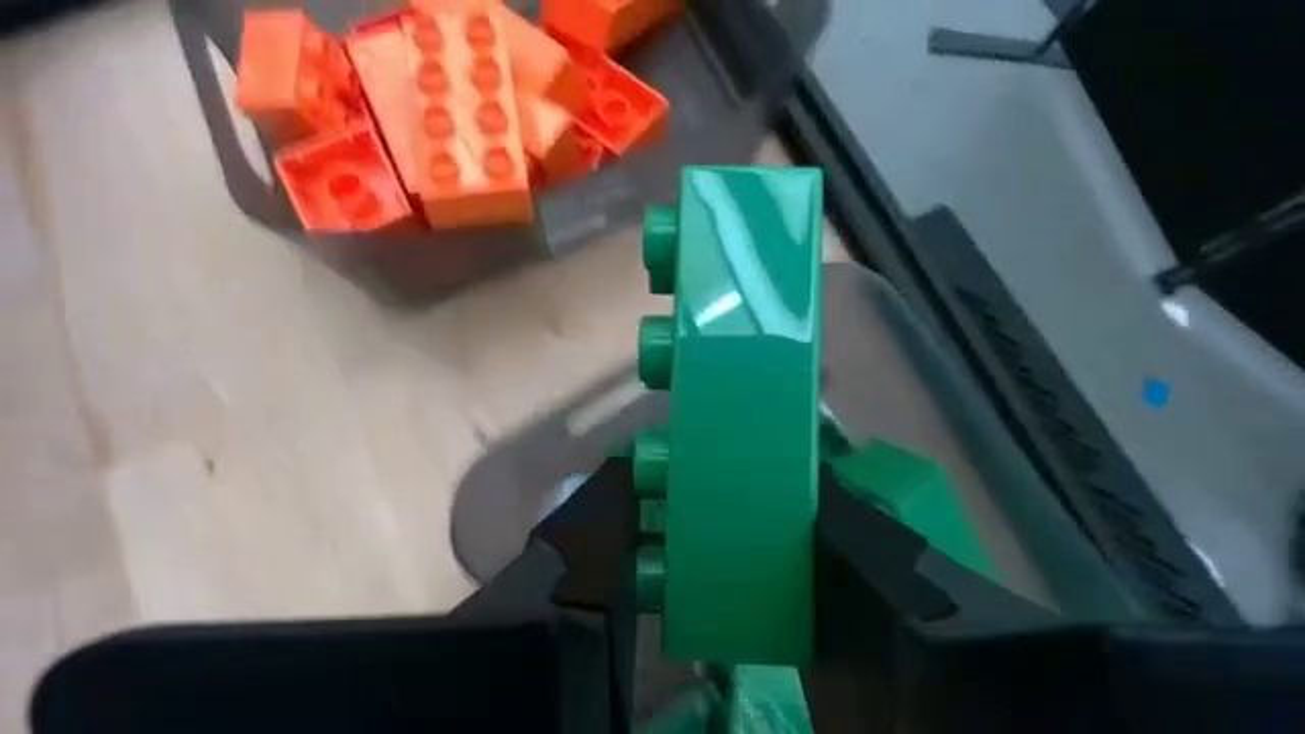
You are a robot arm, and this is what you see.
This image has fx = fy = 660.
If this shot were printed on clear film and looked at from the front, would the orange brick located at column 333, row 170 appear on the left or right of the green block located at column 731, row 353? left
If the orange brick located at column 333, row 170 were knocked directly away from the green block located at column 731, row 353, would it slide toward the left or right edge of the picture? left
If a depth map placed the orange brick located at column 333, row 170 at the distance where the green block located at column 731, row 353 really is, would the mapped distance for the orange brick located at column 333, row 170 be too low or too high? too low
